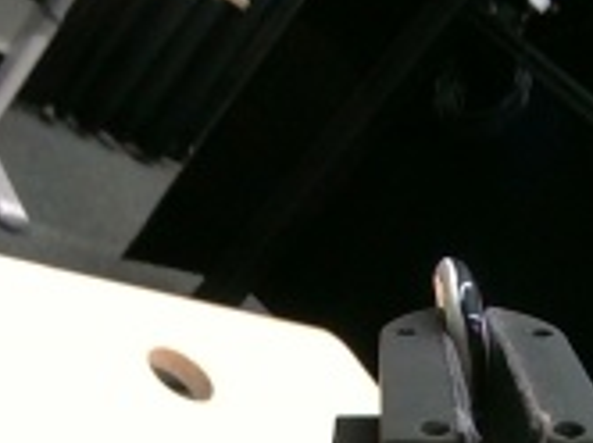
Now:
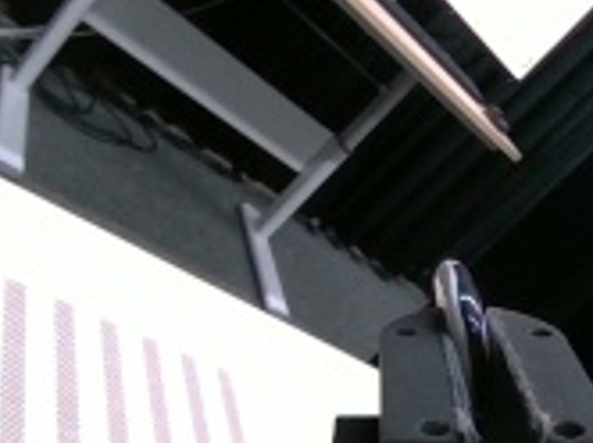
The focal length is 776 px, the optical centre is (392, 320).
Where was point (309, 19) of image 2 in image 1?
out of view
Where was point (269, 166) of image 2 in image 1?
out of view
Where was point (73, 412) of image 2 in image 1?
out of view
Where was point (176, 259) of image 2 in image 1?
out of view
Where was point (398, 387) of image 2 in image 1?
on the gripper
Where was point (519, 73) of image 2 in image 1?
out of view
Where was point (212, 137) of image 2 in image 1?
out of view
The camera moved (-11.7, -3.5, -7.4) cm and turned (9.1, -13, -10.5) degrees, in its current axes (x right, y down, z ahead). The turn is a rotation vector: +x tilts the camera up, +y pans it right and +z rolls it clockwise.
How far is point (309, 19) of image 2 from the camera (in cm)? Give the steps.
Match in image 1: out of view, so can't triangulate
Depth ≈ 196.1 cm
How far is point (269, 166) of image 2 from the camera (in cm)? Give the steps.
Match in image 1: out of view, so can't triangulate
Depth ≈ 241.5 cm
